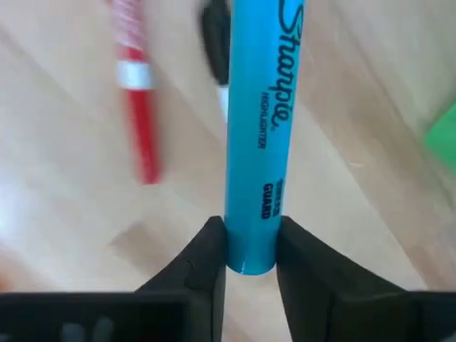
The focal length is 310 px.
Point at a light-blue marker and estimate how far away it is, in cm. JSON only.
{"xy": [267, 19], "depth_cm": 7.1}
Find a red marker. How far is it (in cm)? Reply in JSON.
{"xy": [133, 68], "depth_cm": 14.1}
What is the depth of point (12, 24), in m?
0.14
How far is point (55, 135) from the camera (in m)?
0.15
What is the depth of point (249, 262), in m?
0.09
